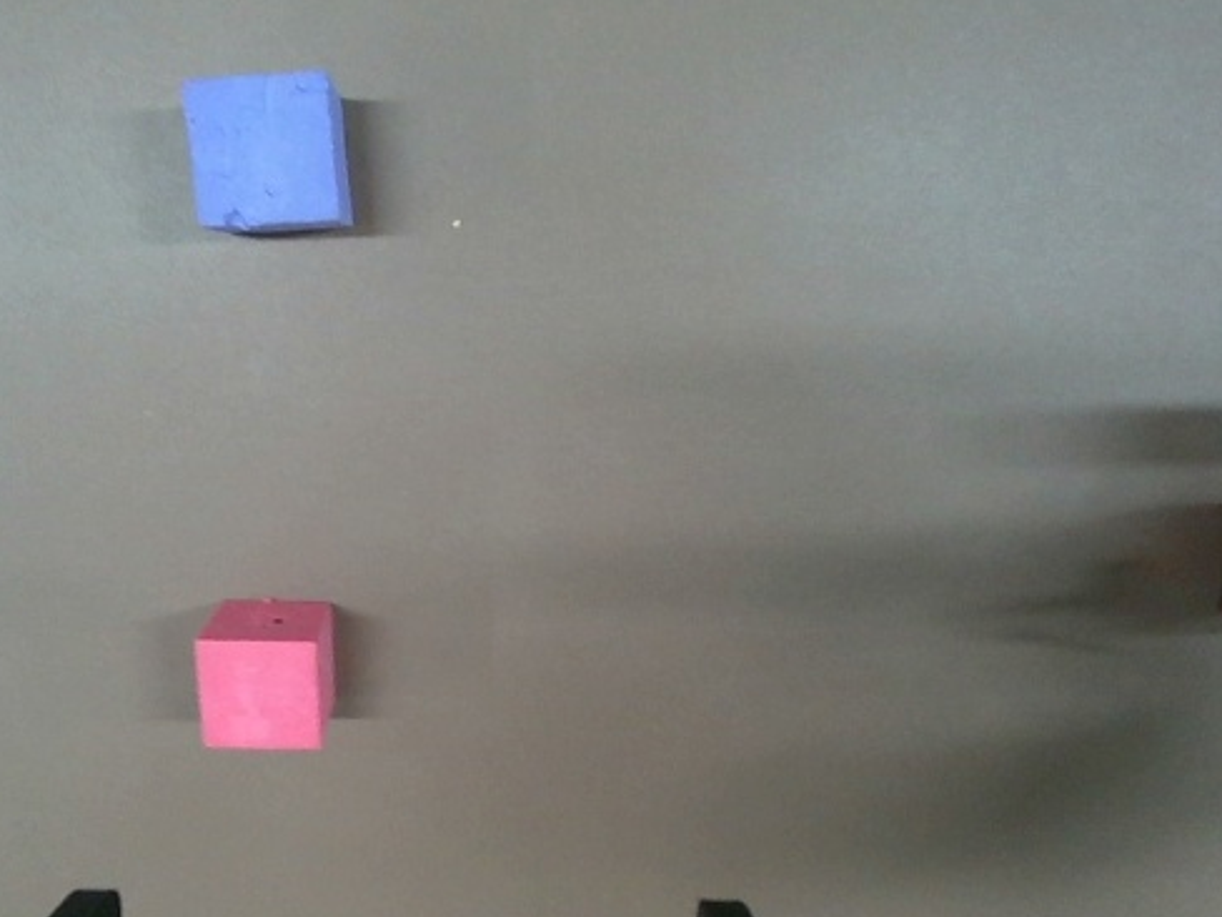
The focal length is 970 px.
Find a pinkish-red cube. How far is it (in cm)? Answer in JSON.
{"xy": [266, 652], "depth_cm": 47.8}
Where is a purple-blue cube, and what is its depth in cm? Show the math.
Pixel: (266, 131)
Endpoints: (194, 161), (343, 146)
Size in the image = sqrt((343 - 194)^2 + (161 - 146)^2) = 150 px
Actual size: about 6.4 cm
Distance from the camera = focal length * actual size / size in the image = 970 * 6.4 / 150 = 41.4 cm
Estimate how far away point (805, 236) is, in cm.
47.6
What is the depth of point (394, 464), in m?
0.51
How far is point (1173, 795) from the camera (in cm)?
57.7
